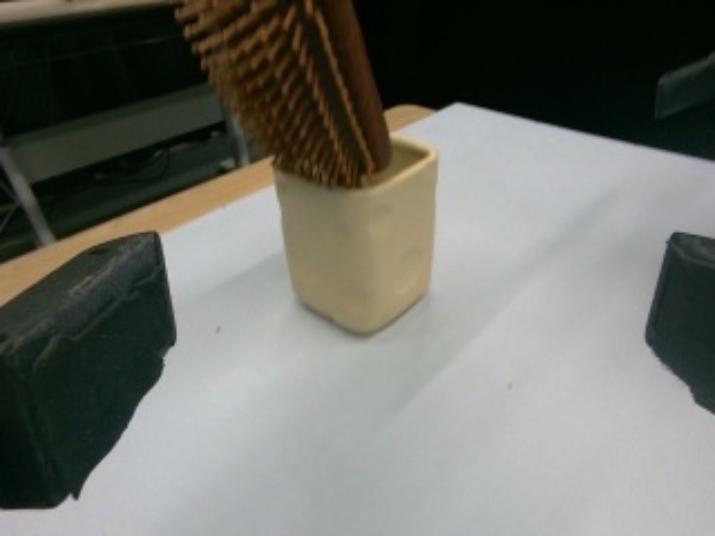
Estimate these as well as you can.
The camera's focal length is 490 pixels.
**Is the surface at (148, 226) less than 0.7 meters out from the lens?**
Yes

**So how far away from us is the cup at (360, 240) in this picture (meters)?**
~0.276 meters

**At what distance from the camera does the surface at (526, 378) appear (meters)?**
~0.295 meters

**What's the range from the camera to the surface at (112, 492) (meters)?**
~0.247 meters

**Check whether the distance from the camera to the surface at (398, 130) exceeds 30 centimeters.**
Yes

